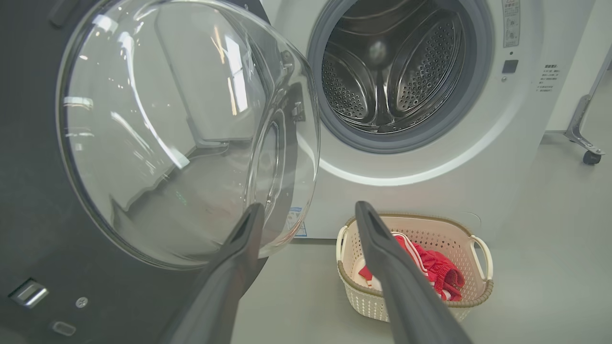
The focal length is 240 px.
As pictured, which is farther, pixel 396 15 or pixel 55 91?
pixel 396 15

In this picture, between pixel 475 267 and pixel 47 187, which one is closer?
pixel 47 187

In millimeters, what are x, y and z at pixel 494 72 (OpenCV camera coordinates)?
(322, -165, 389)

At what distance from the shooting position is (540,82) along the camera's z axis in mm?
367

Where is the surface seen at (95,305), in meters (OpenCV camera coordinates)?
(-0.142, 0.092, 0.152)

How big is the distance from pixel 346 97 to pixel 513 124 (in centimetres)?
47.3

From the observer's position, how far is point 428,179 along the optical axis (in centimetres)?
50.3

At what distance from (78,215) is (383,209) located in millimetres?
544

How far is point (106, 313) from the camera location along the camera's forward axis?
0.159m

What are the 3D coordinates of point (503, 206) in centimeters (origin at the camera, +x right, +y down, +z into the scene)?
(44.1, 8.2, 51.2)

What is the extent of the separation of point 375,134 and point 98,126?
46.2cm

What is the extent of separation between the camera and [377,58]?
28.06 inches

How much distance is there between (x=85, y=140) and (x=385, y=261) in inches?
7.37

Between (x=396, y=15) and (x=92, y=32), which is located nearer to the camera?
(x=92, y=32)

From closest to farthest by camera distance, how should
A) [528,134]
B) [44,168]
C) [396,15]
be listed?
[44,168], [528,134], [396,15]

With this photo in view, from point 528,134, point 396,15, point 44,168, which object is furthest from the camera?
point 396,15

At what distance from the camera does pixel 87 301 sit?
0.485 feet

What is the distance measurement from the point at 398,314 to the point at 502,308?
615 mm

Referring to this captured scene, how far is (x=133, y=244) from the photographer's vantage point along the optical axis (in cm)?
18.0

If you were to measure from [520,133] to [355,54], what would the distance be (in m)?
0.477

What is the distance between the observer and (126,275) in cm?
17.4

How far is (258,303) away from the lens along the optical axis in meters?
0.544

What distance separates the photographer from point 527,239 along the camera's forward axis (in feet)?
1.976
